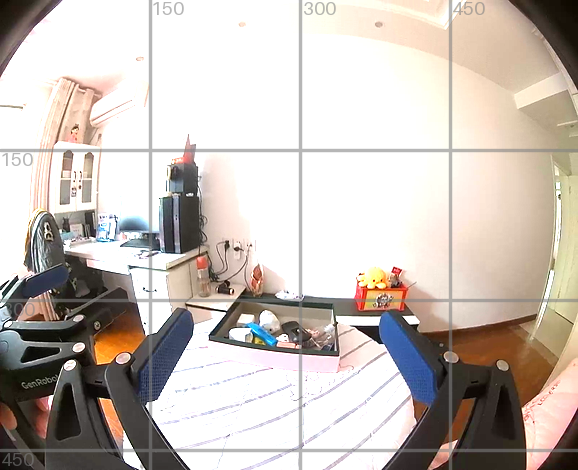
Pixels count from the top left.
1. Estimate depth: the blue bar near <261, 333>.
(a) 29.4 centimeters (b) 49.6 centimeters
(b) 49.6 centimeters
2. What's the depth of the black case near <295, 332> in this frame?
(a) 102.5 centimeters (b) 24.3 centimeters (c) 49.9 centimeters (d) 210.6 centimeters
(c) 49.9 centimeters
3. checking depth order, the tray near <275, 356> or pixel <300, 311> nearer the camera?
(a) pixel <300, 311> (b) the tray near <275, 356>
(b) the tray near <275, 356>
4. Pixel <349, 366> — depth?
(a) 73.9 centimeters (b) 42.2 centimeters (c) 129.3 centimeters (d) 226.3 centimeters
(b) 42.2 centimeters
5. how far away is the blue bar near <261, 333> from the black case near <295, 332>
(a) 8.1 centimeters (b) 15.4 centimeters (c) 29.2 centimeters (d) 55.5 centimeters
(a) 8.1 centimeters
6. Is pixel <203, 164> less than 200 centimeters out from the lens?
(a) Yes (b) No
(a) Yes
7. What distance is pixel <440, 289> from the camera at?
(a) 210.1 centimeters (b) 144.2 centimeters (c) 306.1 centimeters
(b) 144.2 centimeters
